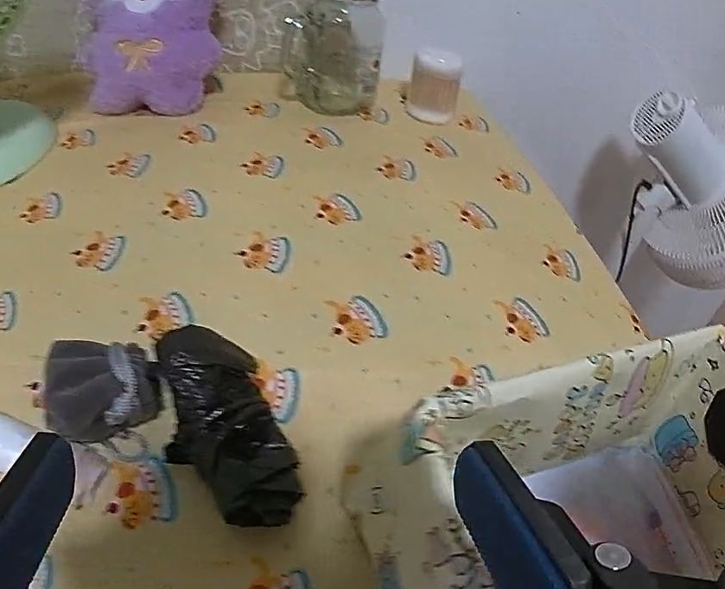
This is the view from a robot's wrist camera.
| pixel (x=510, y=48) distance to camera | 63cm. |
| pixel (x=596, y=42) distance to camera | 65cm. |
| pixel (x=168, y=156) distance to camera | 43cm. |
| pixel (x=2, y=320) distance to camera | 28cm. |
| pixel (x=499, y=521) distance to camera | 9cm. |
